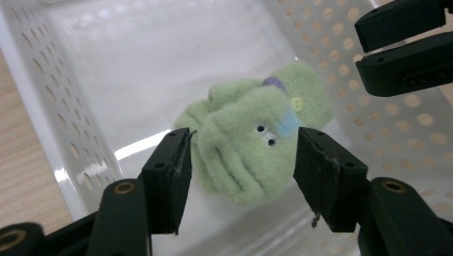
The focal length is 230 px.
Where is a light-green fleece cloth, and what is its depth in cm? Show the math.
Pixel: (247, 120)
Opposite edges: (237, 81), (284, 187)
Apparent size = √((284 − 237)² + (187 − 81)²) = 116 px
Actual size ≈ 7.8 cm
Distance from the camera = focal length × actual size / apparent size = 230 × 7.8 / 116 = 15.5 cm
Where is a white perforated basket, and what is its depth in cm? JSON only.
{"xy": [113, 61], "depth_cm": 19.1}
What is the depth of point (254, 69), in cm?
22.0
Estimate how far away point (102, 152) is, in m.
0.153
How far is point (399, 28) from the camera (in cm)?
13.6
